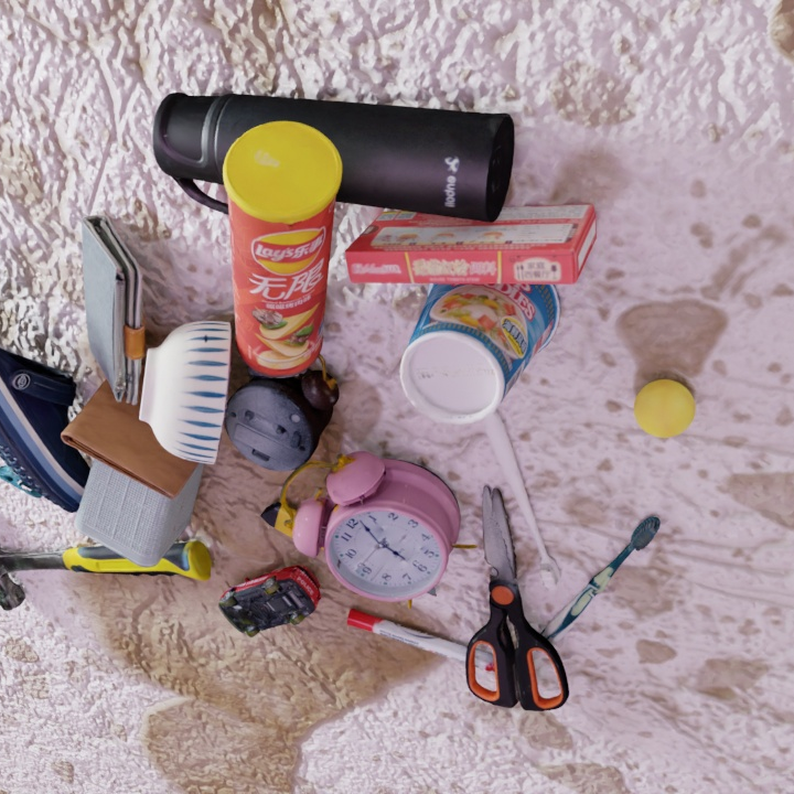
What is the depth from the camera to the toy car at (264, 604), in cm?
98.2
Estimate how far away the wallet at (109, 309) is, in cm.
84.2
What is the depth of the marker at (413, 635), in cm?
94.5
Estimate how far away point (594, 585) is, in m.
0.82
